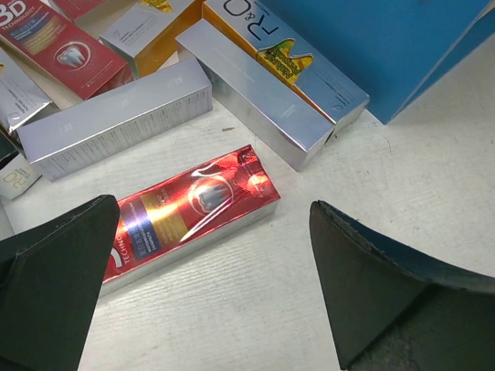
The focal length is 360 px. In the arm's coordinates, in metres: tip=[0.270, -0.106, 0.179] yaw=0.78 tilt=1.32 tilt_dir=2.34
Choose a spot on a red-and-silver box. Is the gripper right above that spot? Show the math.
Red-and-silver box: pixel (173, 218)
Where the gripper would land: (216, 270)
Gap right in the image ≈ -0.033 m
Gap up in the image ≈ 0.032 m
Image right, in the arm's axes = (cos(yaw), sin(yaw)) = (cos(0.78), sin(0.78)) = (0.711, 0.703)
Image up, in the arm's axes = (-sin(yaw), cos(yaw)) = (-0.703, 0.711)
Move = gap right * image right + gap up * image up = -0.033 * (0.711, 0.703) + 0.032 * (-0.703, 0.711) = (-0.046, 0.000) m
New position = tip + move = (0.270, -0.106) + (-0.046, 0.000) = (0.224, -0.106) m
Length of the move = sqrt((-0.046)^2 + 0.000^2) = 0.046 m
Lined up (within 0.02 m)? 0.046 >= 0.02, so no
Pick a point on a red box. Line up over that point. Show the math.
Red box: pixel (16, 17)
Where the gripper would land: (216, 270)
Gap right in the image ≈ -0.206 m
Gap up in the image ≈ 0.237 m
Image right, in the arm's axes = (cos(yaw), sin(yaw)) = (cos(0.78), sin(0.78)) = (0.711, 0.703)
Image up, in the arm's axes = (-sin(yaw), cos(yaw)) = (-0.703, 0.711)
Move = gap right * image right + gap up * image up = -0.206 * (0.711, 0.703) + 0.237 * (-0.703, 0.711) = (-0.313, 0.024) m
New position = tip + move = (0.270, -0.106) + (-0.313, 0.024) = (-0.043, -0.082) m
Length of the move = sqrt((-0.313)^2 + 0.024^2) = 0.314 m
Lined up before moving (within 0.02 m)? 0.314 >= 0.02, so no
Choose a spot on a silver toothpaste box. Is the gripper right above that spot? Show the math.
Silver toothpaste box: pixel (78, 136)
Where the gripper would land: (216, 270)
Gap right in the image ≈ -0.117 m
Gap up in the image ≈ 0.100 m
Image right, in the arm's axes = (cos(yaw), sin(yaw)) = (cos(0.78), sin(0.78)) = (0.711, 0.703)
Image up, in the arm's axes = (-sin(yaw), cos(yaw)) = (-0.703, 0.711)
Move = gap right * image right + gap up * image up = -0.117 * (0.711, 0.703) + 0.100 * (-0.703, 0.711) = (-0.153, -0.011) m
New position = tip + move = (0.270, -0.106) + (-0.153, -0.011) = (0.117, -0.117) m
Length of the move = sqrt((-0.153)^2 + (-0.011)^2) = 0.153 m
Lined up (within 0.02 m)? 0.153 >= 0.02, so no
